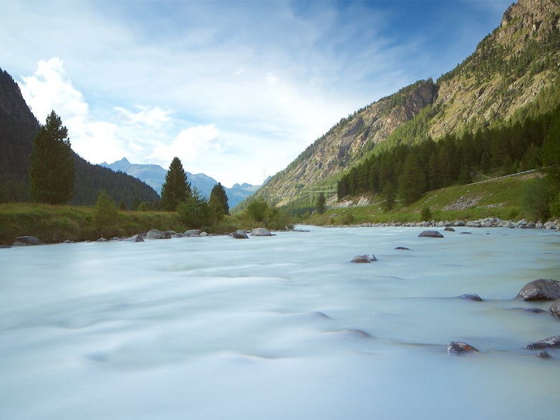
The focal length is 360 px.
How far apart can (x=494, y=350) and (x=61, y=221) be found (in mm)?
26935

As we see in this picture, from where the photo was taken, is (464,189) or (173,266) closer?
(173,266)

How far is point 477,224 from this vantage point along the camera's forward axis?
3870cm

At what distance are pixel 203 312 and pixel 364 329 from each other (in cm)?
285

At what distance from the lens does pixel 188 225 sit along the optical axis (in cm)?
3494

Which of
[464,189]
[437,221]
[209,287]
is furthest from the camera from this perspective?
[464,189]

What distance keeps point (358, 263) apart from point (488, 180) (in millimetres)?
65819

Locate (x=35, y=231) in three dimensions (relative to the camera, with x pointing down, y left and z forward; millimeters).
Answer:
(1314, 14861, 22956)

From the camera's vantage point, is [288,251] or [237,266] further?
[288,251]

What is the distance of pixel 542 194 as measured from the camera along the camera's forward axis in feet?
95.1

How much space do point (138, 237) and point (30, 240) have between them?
593 centimetres

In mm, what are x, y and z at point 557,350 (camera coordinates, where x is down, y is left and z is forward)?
(1471, -2895, 3530)

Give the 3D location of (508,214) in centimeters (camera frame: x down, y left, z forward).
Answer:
(53, -2527, 3770)

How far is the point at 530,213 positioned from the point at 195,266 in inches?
1231

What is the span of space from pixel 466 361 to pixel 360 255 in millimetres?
9214

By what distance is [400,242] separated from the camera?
20.4m

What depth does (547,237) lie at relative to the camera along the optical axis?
18745mm

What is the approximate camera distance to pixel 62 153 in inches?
1531

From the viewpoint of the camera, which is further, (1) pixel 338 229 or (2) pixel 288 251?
(1) pixel 338 229

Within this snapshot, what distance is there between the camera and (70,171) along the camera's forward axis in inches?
1539

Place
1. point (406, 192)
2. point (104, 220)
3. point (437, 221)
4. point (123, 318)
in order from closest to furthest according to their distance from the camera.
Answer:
point (123, 318) < point (104, 220) < point (437, 221) < point (406, 192)

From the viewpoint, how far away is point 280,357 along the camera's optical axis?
3942 millimetres

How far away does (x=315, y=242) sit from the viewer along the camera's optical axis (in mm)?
22721
